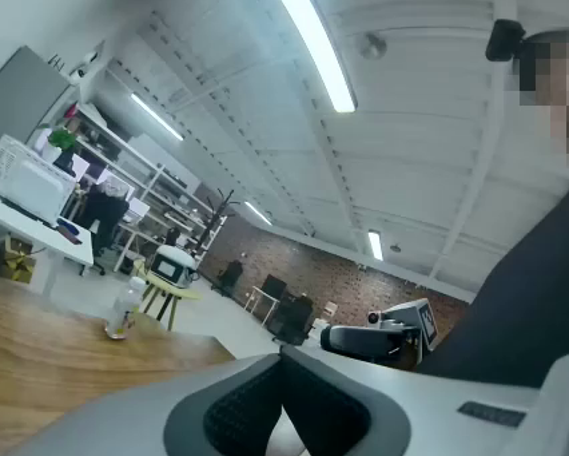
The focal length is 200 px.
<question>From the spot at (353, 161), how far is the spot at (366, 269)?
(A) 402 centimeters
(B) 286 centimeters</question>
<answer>B</answer>
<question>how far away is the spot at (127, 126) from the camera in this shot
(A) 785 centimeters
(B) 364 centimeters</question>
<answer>B</answer>
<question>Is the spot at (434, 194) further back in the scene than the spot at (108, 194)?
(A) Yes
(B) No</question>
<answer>A</answer>
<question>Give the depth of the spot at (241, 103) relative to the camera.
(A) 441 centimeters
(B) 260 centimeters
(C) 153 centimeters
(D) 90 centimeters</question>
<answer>B</answer>
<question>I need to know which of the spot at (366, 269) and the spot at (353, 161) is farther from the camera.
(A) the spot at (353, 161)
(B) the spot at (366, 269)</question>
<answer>B</answer>
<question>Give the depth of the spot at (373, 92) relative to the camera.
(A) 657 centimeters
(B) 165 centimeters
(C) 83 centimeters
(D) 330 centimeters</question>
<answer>B</answer>
